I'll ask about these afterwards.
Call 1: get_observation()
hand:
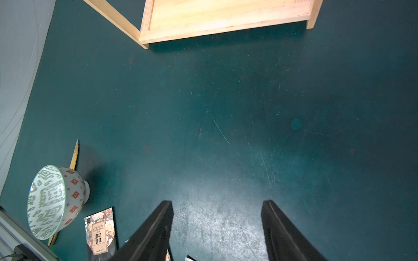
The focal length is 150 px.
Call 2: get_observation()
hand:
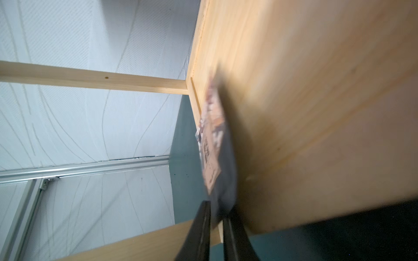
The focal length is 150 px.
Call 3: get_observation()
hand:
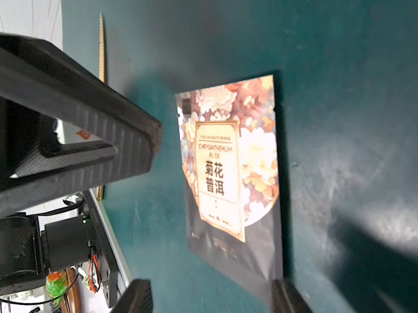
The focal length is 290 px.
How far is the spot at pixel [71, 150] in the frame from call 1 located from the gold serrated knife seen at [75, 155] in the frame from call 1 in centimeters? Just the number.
2.2
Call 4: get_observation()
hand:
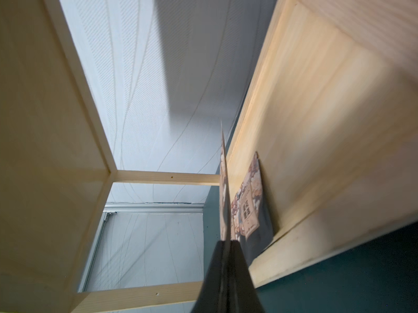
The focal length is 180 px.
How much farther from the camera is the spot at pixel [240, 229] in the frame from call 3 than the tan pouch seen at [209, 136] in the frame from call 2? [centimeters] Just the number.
2.8
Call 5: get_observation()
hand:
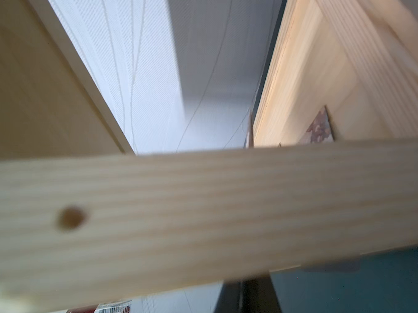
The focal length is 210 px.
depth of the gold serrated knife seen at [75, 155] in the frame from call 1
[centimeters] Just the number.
34.0
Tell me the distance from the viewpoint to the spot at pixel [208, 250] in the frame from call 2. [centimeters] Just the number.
7.7
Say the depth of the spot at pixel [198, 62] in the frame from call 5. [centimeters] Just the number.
34.3
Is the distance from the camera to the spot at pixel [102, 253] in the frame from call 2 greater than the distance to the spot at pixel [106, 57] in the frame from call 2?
Nope.
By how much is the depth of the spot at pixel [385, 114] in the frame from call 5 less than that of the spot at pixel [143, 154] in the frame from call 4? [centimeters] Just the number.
40.9
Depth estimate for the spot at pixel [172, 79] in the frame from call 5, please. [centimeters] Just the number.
37.2
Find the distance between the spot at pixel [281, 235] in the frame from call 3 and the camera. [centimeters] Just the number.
12.1
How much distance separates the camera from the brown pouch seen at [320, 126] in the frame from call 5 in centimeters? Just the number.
13.1
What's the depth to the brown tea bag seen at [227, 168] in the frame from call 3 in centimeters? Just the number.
14.4
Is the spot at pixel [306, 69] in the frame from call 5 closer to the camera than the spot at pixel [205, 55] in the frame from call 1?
Yep.
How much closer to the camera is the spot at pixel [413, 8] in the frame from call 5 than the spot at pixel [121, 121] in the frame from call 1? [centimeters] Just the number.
24.2
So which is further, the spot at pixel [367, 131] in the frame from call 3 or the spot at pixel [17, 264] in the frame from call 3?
spot at pixel [17, 264] in the frame from call 3
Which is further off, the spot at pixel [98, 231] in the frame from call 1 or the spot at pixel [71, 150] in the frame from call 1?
spot at pixel [71, 150] in the frame from call 1
